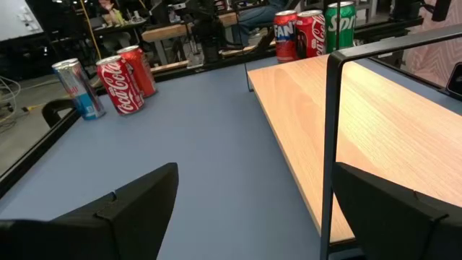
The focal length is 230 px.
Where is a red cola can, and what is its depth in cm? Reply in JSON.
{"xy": [310, 24], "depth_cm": 50.8}
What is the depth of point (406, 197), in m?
0.070
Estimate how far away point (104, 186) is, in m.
0.326
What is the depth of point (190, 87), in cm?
61.5
